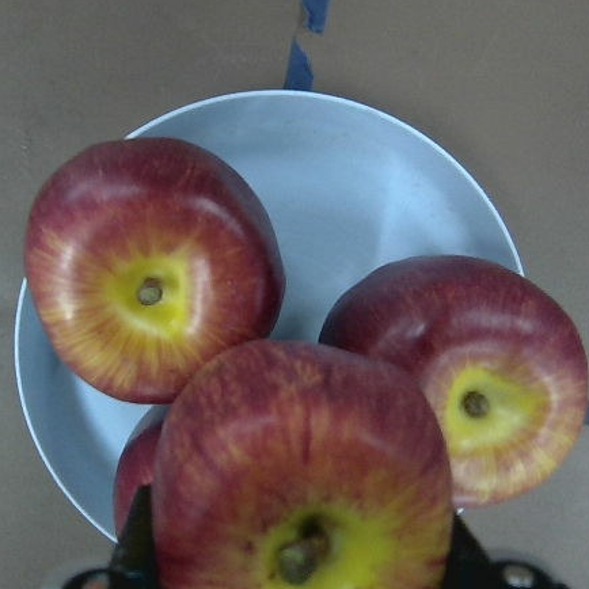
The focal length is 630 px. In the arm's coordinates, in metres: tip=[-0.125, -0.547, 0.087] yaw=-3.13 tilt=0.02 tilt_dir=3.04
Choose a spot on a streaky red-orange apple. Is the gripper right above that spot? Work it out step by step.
Streaky red-orange apple: at (154, 263)
Where the gripper would land: (287, 516)
Offset right in the image: about -0.032 m
Offset up in the image: about 0.064 m
Image right, in the arm's axes = (cos(yaw), sin(yaw)) = (cos(-3.13), sin(-3.13)) = (-1.000, -0.012)
Image up, in the arm's axes = (-sin(yaw), cos(yaw)) = (0.012, -1.000)
Move = offset right * image right + offset up * image up = -0.032 * (-1.000, -0.012) + 0.064 * (0.012, -1.000) = (0.033, -0.064) m
Goal = tip + move = (-0.125, -0.547) + (0.033, -0.064) = (-0.092, -0.611) m
Length of the move = sqrt(0.033^2 + (-0.064)^2) = 0.072 m
Lined up (within 0.02 m)? 0.072 >= 0.02, so no
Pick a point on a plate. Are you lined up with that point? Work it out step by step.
Plate: at (360, 192)
Where the gripper would land: (287, 516)
Offset right in the image: about 0.035 m
Offset up in the image: about 0.085 m
Image right, in the arm's axes = (cos(yaw), sin(yaw)) = (cos(-3.13), sin(-3.13)) = (-1.000, -0.012)
Image up, in the arm's axes = (-sin(yaw), cos(yaw)) = (0.012, -1.000)
Move = offset right * image right + offset up * image up = 0.035 * (-1.000, -0.012) + 0.085 * (0.012, -1.000) = (-0.034, -0.085) m
Goal = tip + move = (-0.125, -0.547) + (-0.034, -0.085) = (-0.159, -0.632) m
Length of the move = sqrt((-0.034)^2 + (-0.085)^2) = 0.092 m
Lined up (within 0.02 m)? 0.092 >= 0.02, so no
